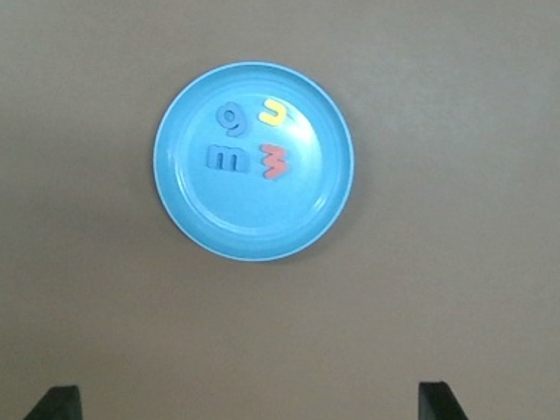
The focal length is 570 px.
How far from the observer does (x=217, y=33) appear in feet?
1.860

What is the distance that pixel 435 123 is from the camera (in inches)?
22.56

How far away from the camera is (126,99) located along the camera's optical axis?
22.85 inches

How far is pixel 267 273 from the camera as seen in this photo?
1.980 feet

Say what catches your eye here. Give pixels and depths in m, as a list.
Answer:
- blue plate (258, 218): 0.588 m

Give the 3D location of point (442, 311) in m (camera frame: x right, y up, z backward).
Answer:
(0.172, -0.107, -0.603)

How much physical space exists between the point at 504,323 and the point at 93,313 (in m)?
0.437

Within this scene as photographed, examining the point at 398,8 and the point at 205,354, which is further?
the point at 205,354

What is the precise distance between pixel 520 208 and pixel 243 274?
0.295 meters

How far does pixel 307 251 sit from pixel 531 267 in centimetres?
23.5

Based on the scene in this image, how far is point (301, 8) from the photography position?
56.0 centimetres

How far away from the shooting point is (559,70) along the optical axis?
22.07 inches

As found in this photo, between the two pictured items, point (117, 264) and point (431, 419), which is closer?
point (431, 419)

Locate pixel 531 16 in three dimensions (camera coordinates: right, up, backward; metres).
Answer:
(0.251, 0.193, -0.554)

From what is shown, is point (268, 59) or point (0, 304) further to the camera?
point (0, 304)

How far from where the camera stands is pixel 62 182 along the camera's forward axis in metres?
0.596

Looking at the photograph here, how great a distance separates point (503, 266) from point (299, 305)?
217 millimetres

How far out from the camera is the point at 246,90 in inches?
22.39
